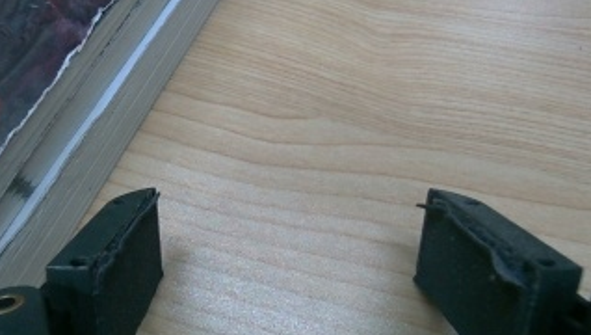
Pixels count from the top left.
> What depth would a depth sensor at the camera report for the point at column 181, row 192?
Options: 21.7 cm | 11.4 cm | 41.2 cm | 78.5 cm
11.4 cm
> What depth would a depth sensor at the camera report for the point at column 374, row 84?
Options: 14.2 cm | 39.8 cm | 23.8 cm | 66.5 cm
14.2 cm
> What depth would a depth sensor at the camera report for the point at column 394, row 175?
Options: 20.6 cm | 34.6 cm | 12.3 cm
12.3 cm
